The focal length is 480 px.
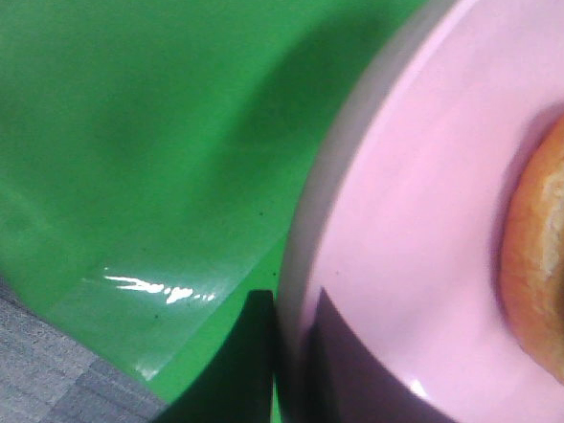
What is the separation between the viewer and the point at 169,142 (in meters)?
0.185

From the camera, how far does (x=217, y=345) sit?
23.4 cm

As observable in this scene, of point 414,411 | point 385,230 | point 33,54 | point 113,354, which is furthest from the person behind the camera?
point 113,354

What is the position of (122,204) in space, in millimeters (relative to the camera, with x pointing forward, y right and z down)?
(182, -61, -3)

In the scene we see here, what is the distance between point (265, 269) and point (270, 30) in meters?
0.111

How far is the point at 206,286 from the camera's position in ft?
0.715

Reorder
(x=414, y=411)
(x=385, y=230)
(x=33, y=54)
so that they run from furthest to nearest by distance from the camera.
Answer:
(x=33, y=54), (x=385, y=230), (x=414, y=411)

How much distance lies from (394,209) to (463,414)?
2.86 inches

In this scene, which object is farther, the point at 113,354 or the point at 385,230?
the point at 113,354

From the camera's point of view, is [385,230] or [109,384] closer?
[385,230]

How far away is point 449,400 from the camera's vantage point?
14.4 centimetres

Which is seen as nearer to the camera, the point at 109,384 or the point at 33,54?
the point at 33,54

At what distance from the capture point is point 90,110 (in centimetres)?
16.4

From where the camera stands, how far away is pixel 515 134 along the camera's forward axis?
0.438 feet

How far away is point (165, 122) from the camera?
0.181 metres

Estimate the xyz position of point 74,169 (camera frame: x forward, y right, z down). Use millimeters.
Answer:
(168, -73, -15)

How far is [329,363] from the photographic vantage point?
0.274 ft

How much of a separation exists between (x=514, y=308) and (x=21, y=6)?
6.83 inches

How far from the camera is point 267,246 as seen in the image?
0.760ft

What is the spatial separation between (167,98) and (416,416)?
144 mm

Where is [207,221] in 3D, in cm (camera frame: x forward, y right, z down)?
(20.7, -3.2, 0.4)

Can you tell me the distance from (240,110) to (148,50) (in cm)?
4.5
